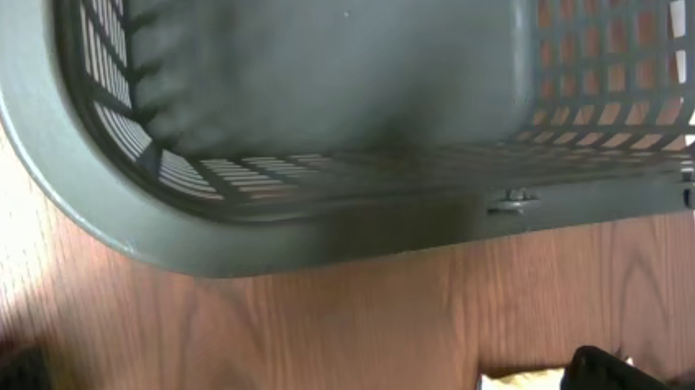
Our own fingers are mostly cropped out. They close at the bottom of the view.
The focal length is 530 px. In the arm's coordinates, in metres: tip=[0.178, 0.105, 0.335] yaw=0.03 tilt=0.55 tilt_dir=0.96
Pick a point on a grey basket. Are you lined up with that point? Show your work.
Grey basket: pixel (322, 77)
Spot straight below the gripper: (211, 288)
Error right in the picture ≈ 0.133 m
Error up in the picture ≈ 0.117 m
Picture right, in the arm's axes = (cos(yaw), sin(yaw)) = (cos(0.03), sin(0.03)) = (1.000, 0.030)
Picture up, in the arm's axes = (-sin(yaw), cos(yaw)) = (-0.030, 1.000)
Move = error right × picture right + error up × picture up = 0.133 × (1.000, 0.030) + 0.117 × (-0.030, 1.000) = (0.129, 0.121) m
Target = tip + move = (0.178, 0.105) + (0.129, 0.121) = (0.307, 0.226) m
Distance to move = √(0.129² + 0.121²) = 0.177 m
Lined up (within 0.02 m)? 0.177 ≥ 0.02, so no
